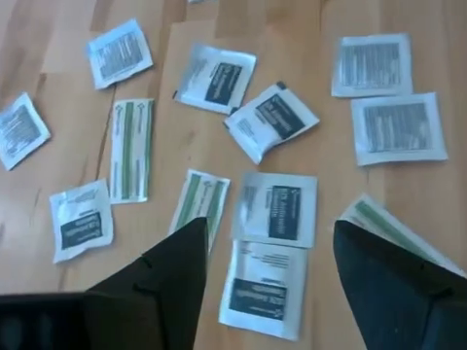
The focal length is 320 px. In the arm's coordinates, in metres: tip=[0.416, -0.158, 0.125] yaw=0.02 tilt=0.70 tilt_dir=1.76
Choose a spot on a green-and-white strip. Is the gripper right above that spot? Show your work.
Green-and-white strip: pixel (131, 127)
Going straight down, the gripper lands at: (285, 259)
Error right in the image ≈ -0.121 m
Error up in the image ≈ 0.108 m
Image right, in the arm's axes = (cos(yaw), sin(yaw)) = (cos(0.02), sin(0.02)) = (1.000, 0.020)
Image up, in the arm's axes = (-sin(yaw), cos(yaw)) = (-0.020, 1.000)
Move = error right × image right + error up × image up = -0.121 × (1.000, 0.020) + 0.108 × (-0.020, 1.000) = (-0.123, 0.106) m
Goal = tip + move = (0.416, -0.158) + (-0.123, 0.106) = (0.293, -0.052) m
Distance to move = √((-0.123)² + 0.106²) = 0.162 m
Lined up (within 0.02 m)? 0.162 ≥ 0.02, so no
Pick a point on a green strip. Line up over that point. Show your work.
Green strip: pixel (195, 181)
Going straight down, the gripper lands at: (285, 259)
Error right in the image ≈ -0.065 m
Error up in the image ≈ 0.058 m
Image right, in the arm's axes = (cos(yaw), sin(yaw)) = (cos(0.02), sin(0.02)) = (1.000, 0.020)
Image up, in the arm's axes = (-sin(yaw), cos(yaw)) = (-0.020, 1.000)
Move = error right × image right + error up × image up = -0.065 × (1.000, 0.020) + 0.058 × (-0.020, 1.000) = (-0.066, 0.057) m
Goal = tip + move = (0.416, -0.158) + (-0.066, 0.057) = (0.350, -0.101) m
Distance to move = √((-0.066)² + 0.057²) = 0.087 m
Already lined up (within 0.02 m)? 0.087 ≥ 0.02, so no
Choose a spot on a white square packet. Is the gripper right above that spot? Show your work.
White square packet: pixel (397, 126)
Going straight down, the gripper lands at: (285, 259)
Error right in the image ≈ 0.082 m
Error up in the image ≈ 0.086 m
Image right, in the arm's axes = (cos(yaw), sin(yaw)) = (cos(0.02), sin(0.02)) = (1.000, 0.020)
Image up, in the arm's axes = (-sin(yaw), cos(yaw)) = (-0.020, 1.000)
Move = error right × image right + error up × image up = 0.082 × (1.000, 0.020) + 0.086 × (-0.020, 1.000) = (0.080, 0.088) m
Goal = tip + move = (0.416, -0.158) + (0.080, 0.088) = (0.496, -0.070) m
Distance to move = √(0.080² + 0.088²) = 0.119 m
Lined up (within 0.02 m)? 0.119 ≥ 0.02, so no
